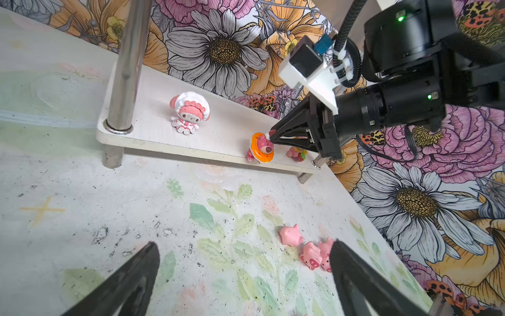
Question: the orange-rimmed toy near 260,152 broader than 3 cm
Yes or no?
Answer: yes

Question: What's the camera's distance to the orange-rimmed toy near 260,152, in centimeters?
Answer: 31.1

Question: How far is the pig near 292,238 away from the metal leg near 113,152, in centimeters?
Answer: 31.0

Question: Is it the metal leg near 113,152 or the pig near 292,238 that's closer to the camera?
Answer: metal leg

